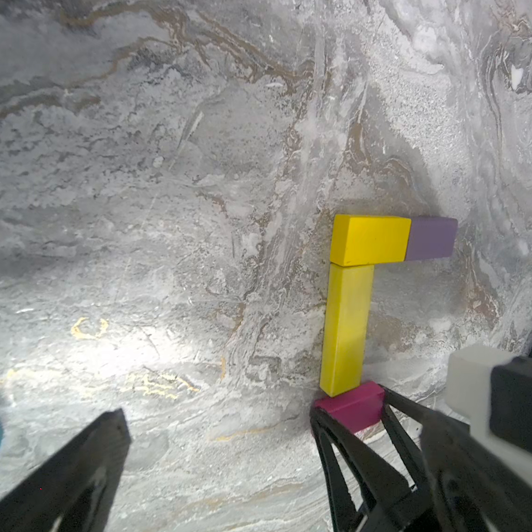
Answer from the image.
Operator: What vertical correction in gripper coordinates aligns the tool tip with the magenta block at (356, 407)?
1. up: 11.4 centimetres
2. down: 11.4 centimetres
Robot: 2
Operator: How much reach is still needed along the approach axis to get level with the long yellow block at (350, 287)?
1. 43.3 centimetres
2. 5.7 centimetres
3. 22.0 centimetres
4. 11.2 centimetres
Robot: 4
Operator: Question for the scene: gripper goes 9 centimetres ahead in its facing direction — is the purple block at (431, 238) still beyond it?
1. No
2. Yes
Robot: 2
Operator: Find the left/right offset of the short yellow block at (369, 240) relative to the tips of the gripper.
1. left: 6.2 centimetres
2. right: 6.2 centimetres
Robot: 2
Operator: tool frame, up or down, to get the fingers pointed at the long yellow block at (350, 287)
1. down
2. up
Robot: 1
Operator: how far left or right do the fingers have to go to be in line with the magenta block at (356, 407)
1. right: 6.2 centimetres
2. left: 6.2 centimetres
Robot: 1
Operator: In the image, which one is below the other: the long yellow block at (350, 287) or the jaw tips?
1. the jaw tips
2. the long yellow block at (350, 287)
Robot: 1
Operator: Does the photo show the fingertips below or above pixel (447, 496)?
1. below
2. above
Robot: 2
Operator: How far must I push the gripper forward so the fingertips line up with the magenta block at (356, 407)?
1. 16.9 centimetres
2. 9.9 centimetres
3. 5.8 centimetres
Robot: 2
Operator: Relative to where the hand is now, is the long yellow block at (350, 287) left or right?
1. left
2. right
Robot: 2
